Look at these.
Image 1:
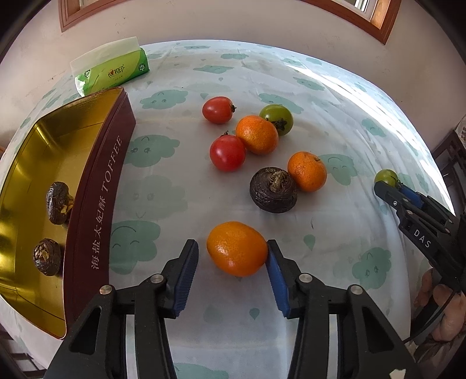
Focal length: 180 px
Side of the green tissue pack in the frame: left.
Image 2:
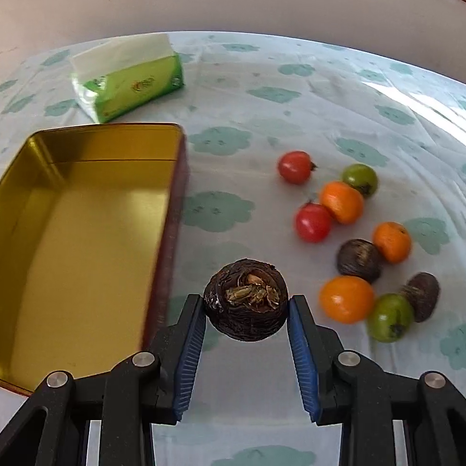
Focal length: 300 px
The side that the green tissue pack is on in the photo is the left.
